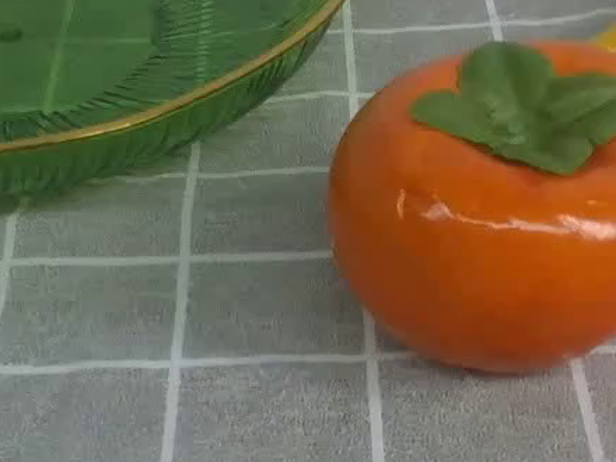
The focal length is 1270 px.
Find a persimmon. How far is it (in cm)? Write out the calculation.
Position in the image: (517, 214)
Edges: (518, 44), (518, 371)
Size in the image = 371 - 44 = 327 px
Actual size: about 7.0 cm
Depth = focal length * actual size / size in the image = 1270 * 7.0 / 327 = 27.2 cm
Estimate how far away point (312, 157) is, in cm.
36.7
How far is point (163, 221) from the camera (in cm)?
34.8
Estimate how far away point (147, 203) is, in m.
0.355
